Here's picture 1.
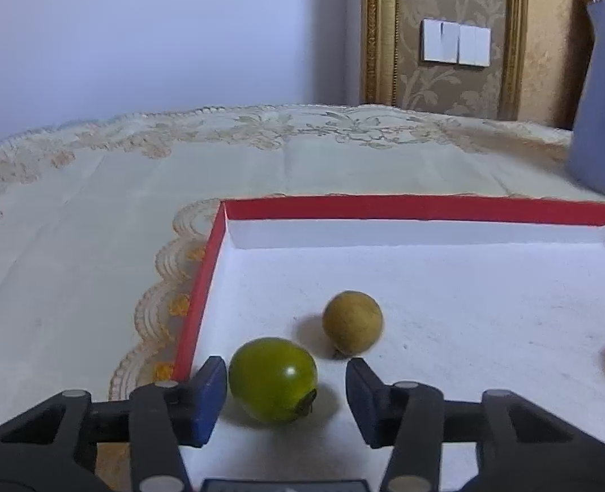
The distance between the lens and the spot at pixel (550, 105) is 92.0 cm.
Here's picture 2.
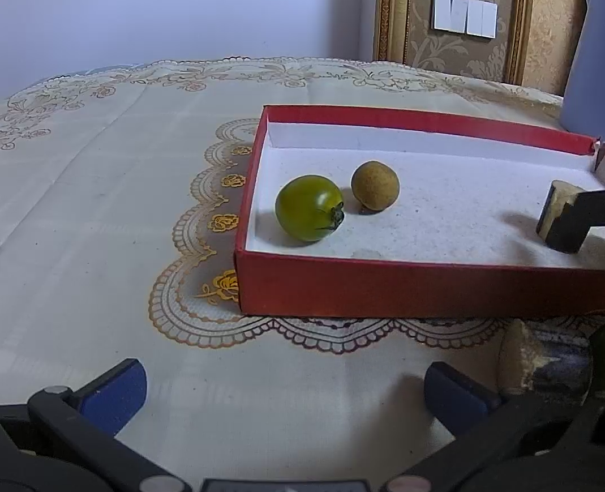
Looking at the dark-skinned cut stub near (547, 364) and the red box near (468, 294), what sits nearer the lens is the dark-skinned cut stub.
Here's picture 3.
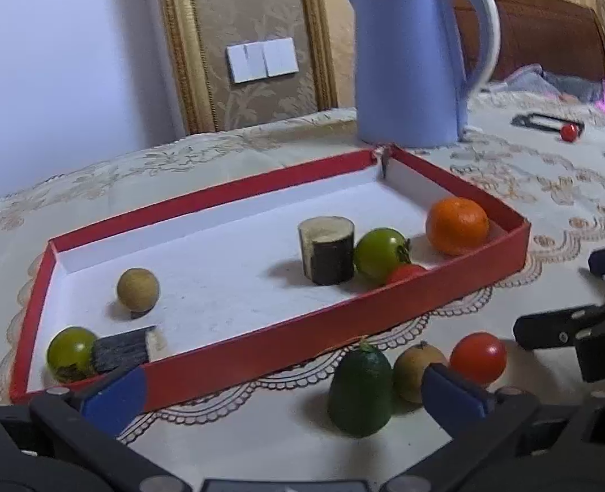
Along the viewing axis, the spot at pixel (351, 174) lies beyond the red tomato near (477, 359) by 21.2 cm.
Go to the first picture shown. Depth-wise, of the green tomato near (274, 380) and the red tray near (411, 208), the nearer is the green tomato.
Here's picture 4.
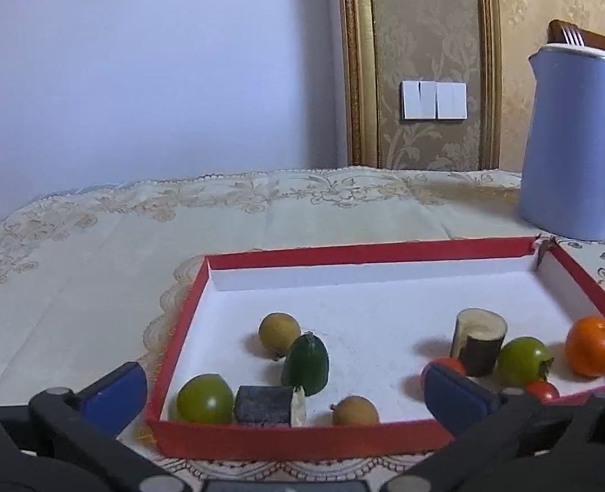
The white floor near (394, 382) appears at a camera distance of 25.1 cm.
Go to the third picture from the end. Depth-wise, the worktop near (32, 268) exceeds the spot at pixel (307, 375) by 4.3 cm.
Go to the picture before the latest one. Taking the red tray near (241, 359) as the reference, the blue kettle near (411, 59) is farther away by 26.3 cm.
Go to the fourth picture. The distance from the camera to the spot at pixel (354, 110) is 87.4 cm.
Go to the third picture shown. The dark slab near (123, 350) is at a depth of 17.7 cm.
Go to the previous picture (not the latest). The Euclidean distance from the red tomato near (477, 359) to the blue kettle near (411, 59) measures 39.1 cm.
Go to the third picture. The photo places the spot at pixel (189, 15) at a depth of 77.5 cm.
